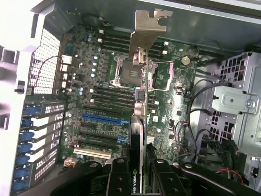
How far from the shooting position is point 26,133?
0.253 m

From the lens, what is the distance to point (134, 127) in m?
0.140

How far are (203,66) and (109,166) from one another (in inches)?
14.33

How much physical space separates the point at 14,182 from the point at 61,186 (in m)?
0.248

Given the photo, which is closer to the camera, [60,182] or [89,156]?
[60,182]

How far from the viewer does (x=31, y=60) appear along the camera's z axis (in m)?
0.225

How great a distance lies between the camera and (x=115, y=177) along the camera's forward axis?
0.277 ft

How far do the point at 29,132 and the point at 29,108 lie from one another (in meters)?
0.041

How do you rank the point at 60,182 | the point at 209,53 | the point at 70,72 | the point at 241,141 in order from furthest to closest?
the point at 209,53 > the point at 70,72 > the point at 241,141 > the point at 60,182

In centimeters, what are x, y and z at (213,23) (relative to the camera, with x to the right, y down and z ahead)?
(13.4, -12.3, 25.4)

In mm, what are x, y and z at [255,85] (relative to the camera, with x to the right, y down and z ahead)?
(237, -26, 301)

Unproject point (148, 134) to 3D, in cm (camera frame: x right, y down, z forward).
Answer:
(4.4, 8.1, 37.8)

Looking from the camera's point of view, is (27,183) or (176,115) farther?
(176,115)

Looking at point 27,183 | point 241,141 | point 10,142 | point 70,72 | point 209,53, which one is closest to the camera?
point 10,142

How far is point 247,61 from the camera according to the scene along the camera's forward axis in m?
0.303

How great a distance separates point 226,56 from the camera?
14.47 inches

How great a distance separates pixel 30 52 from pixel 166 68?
27.1cm

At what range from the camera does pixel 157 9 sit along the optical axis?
24.7 centimetres

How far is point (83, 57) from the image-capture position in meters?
0.372

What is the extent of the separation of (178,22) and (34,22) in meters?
0.234

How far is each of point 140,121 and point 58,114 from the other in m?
0.254

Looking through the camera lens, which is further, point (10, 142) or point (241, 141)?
point (241, 141)

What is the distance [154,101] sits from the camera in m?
0.372
